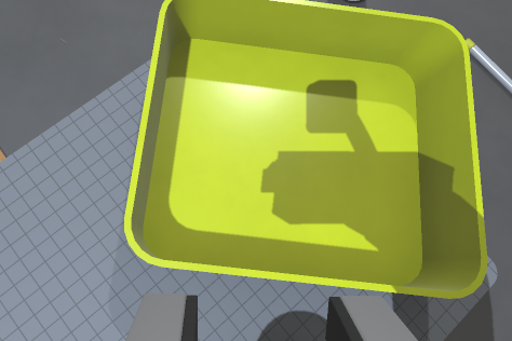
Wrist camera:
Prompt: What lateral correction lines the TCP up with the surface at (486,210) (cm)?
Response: 23.3 to the right

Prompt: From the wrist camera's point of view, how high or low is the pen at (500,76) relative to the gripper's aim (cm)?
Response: 3.9 up

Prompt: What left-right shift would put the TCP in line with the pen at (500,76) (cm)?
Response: 26.8 to the right

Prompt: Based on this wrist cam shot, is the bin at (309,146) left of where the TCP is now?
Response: No.

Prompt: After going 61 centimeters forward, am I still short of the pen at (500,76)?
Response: No.

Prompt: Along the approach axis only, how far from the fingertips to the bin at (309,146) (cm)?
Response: 26.5

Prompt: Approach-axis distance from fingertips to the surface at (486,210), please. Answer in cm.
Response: 25.2

